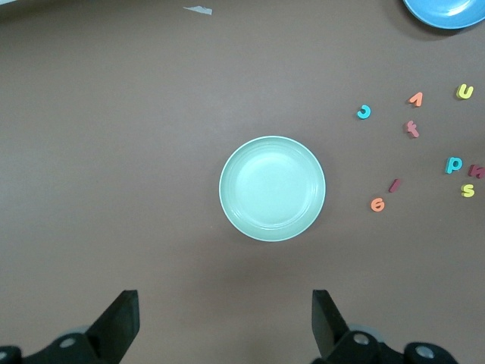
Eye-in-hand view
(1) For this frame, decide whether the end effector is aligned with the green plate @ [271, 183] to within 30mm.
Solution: no
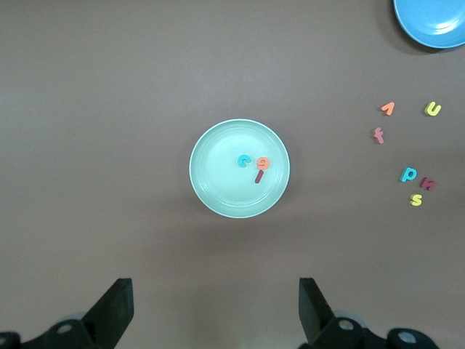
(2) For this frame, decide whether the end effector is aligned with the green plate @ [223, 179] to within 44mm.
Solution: yes
